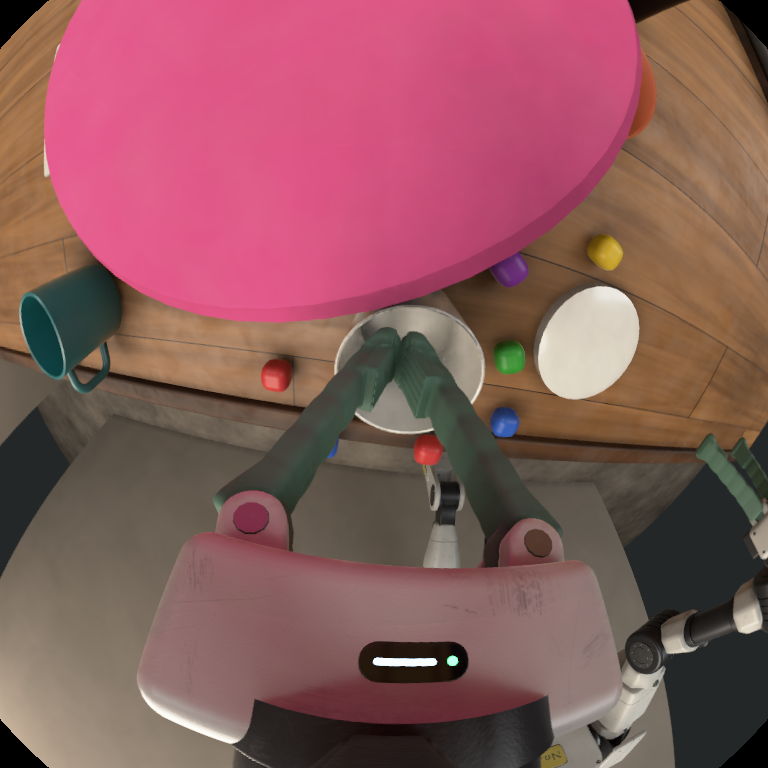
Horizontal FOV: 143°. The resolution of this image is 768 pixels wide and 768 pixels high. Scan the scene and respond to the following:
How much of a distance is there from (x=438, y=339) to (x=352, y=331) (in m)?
0.110

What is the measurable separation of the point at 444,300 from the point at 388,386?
8.6 centimetres

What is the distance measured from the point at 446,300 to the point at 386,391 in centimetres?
8.5

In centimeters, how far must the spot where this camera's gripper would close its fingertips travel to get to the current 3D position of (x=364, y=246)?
7.0

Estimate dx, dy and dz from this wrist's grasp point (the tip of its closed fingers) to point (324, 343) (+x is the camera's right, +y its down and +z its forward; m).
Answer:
(-0.062, -0.019, 0.099)

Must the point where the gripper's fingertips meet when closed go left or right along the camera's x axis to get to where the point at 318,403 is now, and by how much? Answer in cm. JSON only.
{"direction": "left", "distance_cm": 3.2}

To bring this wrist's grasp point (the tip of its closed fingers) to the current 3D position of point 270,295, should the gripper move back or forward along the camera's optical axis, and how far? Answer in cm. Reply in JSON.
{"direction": "back", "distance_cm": 4.2}

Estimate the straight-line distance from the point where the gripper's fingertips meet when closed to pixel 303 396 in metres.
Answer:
0.164

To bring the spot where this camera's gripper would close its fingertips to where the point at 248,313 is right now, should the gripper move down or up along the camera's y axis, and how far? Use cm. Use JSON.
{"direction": "up", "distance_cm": 1.8}

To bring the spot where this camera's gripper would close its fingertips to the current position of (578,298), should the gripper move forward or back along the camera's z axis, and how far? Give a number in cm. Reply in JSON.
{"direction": "forward", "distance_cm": 4.7}

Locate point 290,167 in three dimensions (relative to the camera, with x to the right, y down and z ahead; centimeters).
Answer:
(-3.9, -8.9, 10.1)

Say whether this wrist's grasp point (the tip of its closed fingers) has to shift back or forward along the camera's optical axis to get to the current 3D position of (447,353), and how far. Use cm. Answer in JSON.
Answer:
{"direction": "forward", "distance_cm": 7.7}

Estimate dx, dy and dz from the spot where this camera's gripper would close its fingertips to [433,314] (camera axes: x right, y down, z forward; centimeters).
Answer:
(3.3, -4.0, 7.0)

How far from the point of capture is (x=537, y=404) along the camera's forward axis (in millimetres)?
303

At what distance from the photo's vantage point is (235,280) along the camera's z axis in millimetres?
129

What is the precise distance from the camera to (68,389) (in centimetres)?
139.4

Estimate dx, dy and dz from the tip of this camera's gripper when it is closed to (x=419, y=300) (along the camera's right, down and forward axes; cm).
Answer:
(1.2, -3.0, -0.7)

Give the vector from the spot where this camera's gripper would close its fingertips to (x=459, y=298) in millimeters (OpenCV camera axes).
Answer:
(56, -54, 70)

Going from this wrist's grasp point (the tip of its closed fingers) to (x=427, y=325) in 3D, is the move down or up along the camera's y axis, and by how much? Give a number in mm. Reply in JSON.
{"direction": "up", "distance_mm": 31}

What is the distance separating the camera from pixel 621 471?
157.0 centimetres
